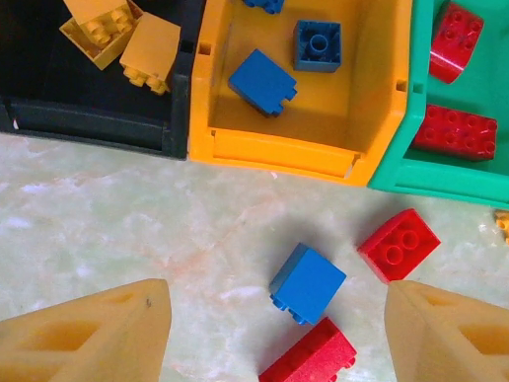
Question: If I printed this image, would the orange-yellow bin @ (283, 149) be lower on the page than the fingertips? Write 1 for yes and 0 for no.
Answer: 0

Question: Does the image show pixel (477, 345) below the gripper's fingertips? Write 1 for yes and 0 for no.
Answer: 1

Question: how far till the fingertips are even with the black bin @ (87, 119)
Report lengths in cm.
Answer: 14.3 centimeters

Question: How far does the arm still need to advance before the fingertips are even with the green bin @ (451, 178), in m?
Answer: 0.151 meters

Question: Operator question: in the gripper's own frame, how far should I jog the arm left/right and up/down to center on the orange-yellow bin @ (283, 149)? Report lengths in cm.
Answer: right 0.3 centimeters and down 4.5 centimeters

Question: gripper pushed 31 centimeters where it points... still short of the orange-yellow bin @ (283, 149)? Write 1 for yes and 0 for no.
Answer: 0

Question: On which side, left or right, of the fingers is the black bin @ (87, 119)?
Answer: left

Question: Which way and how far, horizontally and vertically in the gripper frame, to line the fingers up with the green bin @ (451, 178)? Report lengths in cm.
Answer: right 11.5 centimeters and down 6.8 centimeters

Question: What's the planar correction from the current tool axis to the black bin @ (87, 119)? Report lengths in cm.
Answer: left 11.6 centimeters and down 2.4 centimeters

